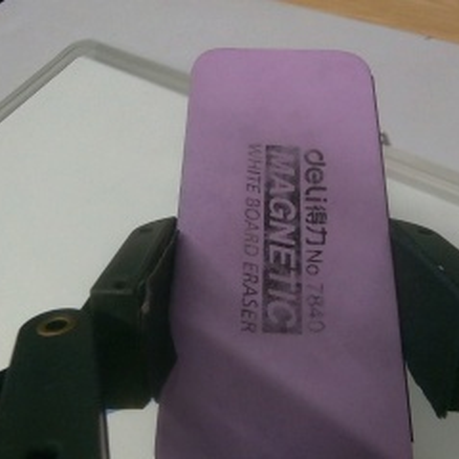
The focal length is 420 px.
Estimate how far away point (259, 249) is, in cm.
8.6
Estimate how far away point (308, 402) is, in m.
0.077
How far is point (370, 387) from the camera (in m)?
0.077
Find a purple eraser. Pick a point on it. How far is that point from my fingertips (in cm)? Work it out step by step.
Where the fingertips would meet: pixel (271, 253), depth ≈ 11.2 cm
Purple eraser: pixel (285, 387), depth ≈ 7.8 cm
Forward = object depth − fingertip depth = 7.8 − 11.2 = -3.4 cm
Right of the fingertips ≈ 0.0 cm
Down from the fingertips ≈ 2.3 cm
Straight-line distance = √(forward² + right² + down²) = √((-3.4)² + 0.0² + 2.3²) = 4.1 cm
